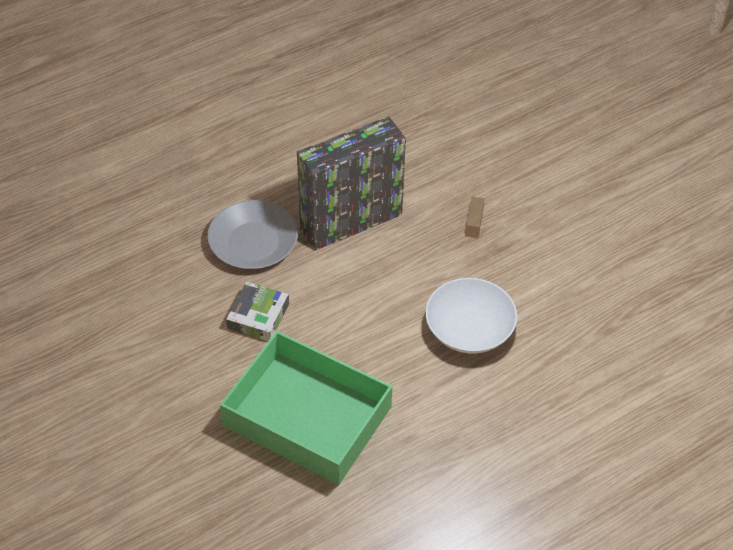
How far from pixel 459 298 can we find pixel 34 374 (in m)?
0.711

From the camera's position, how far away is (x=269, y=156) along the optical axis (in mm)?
2581

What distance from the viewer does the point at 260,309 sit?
2.325 m

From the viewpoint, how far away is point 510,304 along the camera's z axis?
7.612 ft

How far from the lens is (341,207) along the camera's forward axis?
238.8 cm

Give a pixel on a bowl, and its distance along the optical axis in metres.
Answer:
(471, 315), 2.352 metres

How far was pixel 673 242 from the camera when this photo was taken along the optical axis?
246.2 centimetres

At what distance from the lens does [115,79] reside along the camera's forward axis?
2703 mm

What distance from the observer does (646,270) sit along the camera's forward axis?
7.946 feet

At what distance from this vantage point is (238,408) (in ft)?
7.322

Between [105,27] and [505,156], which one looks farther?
[105,27]

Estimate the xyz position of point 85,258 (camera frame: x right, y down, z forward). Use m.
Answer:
(-0.487, -0.029, 2.425)

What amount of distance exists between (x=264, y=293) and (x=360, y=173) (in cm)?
25.8

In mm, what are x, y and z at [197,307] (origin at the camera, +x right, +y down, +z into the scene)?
(-286, 55, 2361)

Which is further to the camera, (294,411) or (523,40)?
(523,40)

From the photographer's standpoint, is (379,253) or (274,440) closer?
(274,440)

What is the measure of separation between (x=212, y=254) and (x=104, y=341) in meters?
0.252

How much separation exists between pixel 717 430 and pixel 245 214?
0.887 metres

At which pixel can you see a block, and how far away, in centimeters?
(474,217), 245.2 centimeters
